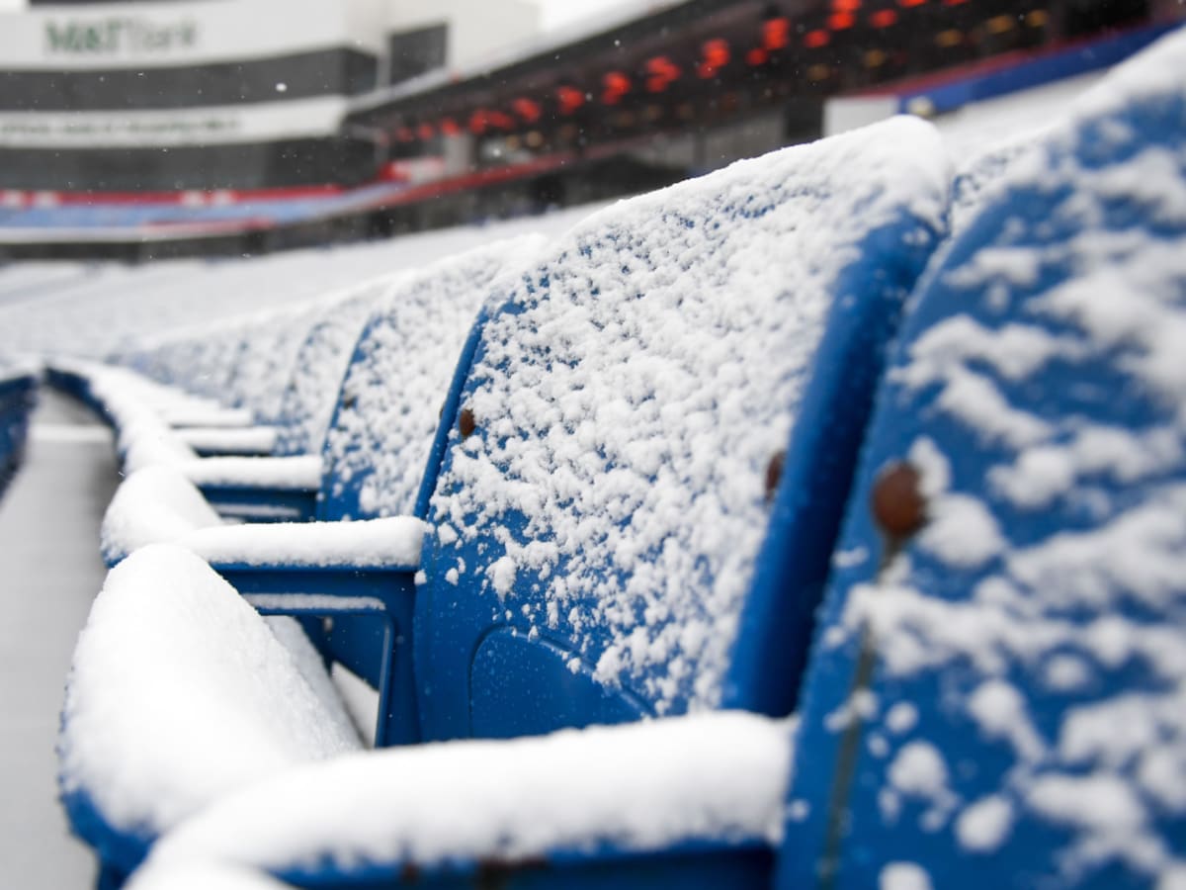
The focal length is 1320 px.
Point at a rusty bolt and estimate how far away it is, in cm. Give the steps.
Pixel: (897, 499)
Opposite edges: (896, 461), (900, 536)
Span in the image = sqrt((900 - 896)**2 + (536 - 461)**2) = 75 px
Actual span ~ 2.3 cm
Depth = focal length * actual span / span in the image = 1320 * 2.3 / 75 = 40.5 cm
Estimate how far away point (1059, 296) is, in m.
0.384
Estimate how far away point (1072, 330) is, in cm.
38.1
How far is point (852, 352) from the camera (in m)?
0.452
